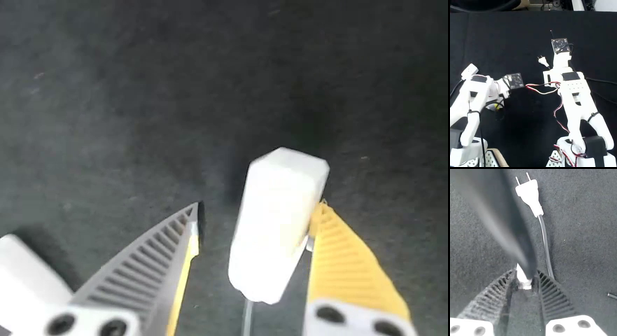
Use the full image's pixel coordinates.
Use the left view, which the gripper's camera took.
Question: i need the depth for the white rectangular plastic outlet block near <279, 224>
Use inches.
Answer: About 4.2 inches.

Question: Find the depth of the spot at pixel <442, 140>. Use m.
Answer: The camera is 0.115 metres from the spot at pixel <442, 140>.

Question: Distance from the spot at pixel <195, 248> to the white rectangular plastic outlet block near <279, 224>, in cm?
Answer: Approximately 3.2 centimetres.

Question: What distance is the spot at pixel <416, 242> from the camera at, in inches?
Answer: I'd say 5.1 inches.

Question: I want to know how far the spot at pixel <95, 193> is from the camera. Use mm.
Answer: Around 151 millimetres.

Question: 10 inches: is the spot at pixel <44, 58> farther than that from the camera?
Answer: No.

